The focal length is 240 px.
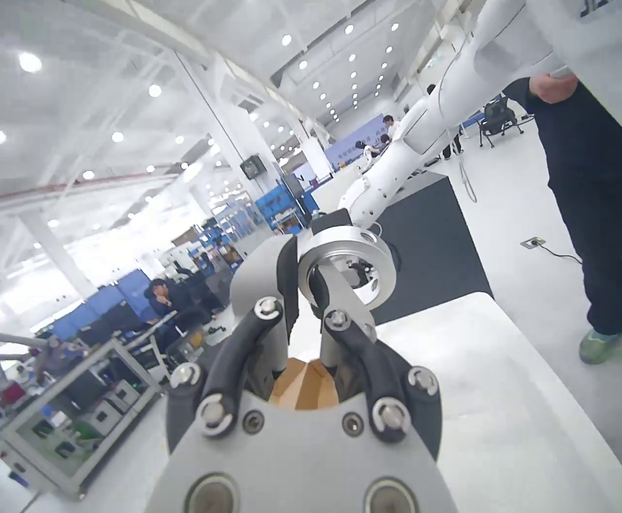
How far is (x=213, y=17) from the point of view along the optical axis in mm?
3984

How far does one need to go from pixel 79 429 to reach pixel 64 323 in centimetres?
321.7

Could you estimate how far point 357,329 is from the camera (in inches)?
3.33

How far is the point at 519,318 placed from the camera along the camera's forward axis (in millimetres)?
1301

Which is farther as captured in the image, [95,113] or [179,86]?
[179,86]

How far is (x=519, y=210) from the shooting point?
2.19m

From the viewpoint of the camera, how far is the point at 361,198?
51.8cm

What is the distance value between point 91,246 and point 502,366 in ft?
26.65

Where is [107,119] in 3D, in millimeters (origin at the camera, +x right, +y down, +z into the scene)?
(-4232, -2846, 4468)

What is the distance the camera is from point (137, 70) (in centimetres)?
397.4

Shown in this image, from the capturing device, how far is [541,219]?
1.90 meters

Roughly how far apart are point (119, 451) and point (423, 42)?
10.38 metres

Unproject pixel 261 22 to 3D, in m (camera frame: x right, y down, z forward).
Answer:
(-1.003, -4.795, 4.553)

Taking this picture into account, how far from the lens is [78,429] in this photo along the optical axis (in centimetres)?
205.5

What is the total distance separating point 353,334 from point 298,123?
304.74 inches

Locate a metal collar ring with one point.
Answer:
(339,239)

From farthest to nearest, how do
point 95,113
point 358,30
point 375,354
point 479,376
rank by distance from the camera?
point 358,30, point 95,113, point 479,376, point 375,354

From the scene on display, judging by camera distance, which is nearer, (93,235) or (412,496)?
(412,496)
